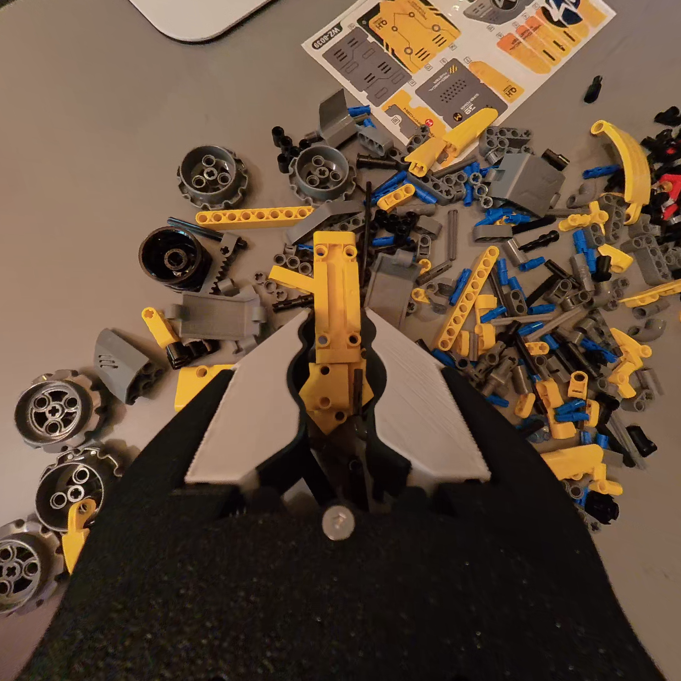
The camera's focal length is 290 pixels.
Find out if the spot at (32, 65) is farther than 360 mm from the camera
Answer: Nope.
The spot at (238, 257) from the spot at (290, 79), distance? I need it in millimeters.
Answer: Approx. 124 mm.
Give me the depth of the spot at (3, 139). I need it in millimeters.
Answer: Approx. 166 mm.
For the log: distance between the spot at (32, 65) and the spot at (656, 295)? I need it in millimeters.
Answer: Approx. 404 mm.
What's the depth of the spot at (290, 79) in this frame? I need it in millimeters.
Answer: Approx. 185 mm.
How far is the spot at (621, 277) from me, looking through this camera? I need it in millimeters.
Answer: Approx. 182 mm.
